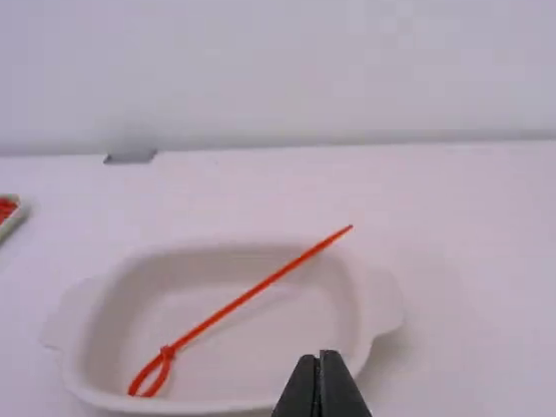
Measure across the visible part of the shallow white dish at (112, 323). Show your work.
Physical size ≈ 22.8 cm
Edges: (53, 348), (401, 305)
Size in the image = √((401 − 53)² + (348 − 305)²) = 351 px
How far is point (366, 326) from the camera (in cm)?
25.6
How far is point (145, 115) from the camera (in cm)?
53.8
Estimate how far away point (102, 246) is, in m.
0.39
